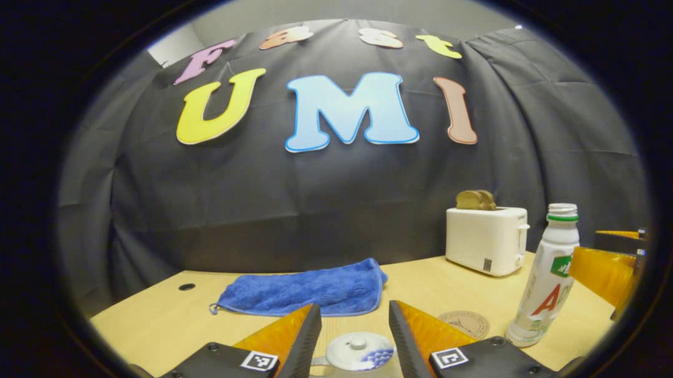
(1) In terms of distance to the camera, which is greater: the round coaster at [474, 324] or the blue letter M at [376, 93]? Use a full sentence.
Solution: Of the round coaster at [474, 324] and the blue letter M at [376, 93], the one sitting further away is the blue letter M.
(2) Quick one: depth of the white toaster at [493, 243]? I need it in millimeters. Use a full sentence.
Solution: The white toaster at [493, 243] appears at a camera distance of 342 mm.
